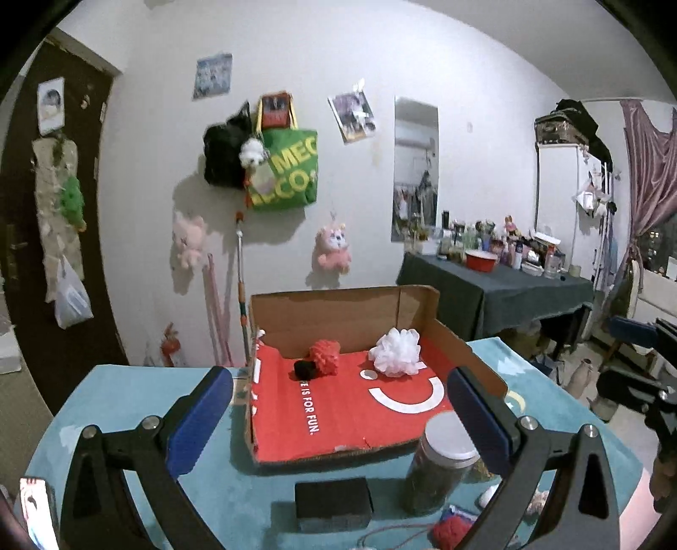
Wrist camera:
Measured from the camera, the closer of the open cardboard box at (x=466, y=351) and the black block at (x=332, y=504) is the black block.
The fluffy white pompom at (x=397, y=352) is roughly 3.8 inches across.
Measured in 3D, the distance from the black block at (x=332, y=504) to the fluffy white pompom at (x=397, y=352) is 11.6 inches.
